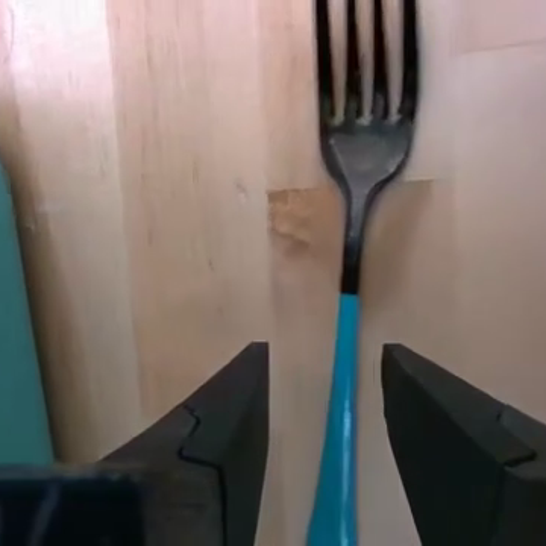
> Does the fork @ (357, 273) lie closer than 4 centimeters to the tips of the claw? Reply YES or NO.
YES.
